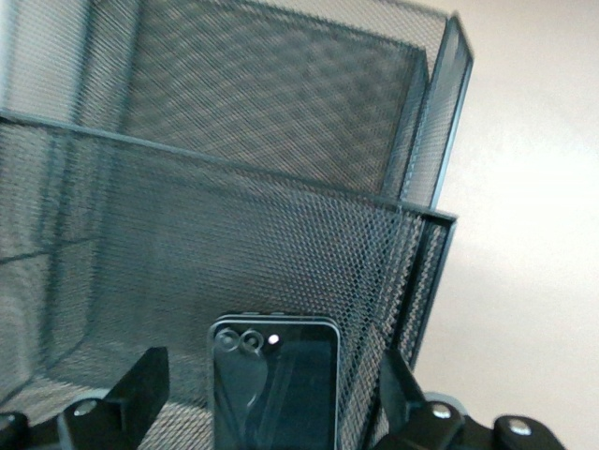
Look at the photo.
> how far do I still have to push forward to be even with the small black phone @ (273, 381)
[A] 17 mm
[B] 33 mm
[B]
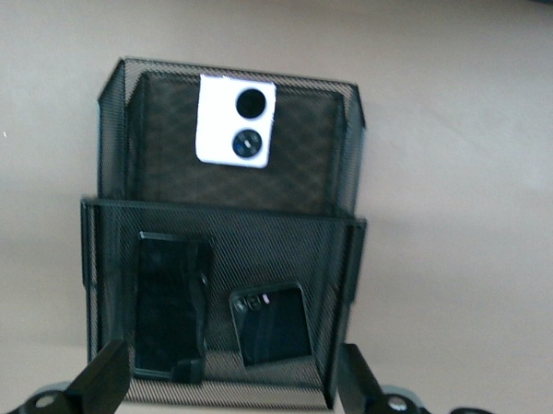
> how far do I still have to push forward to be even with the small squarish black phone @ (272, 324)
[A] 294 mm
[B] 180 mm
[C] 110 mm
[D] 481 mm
[B]
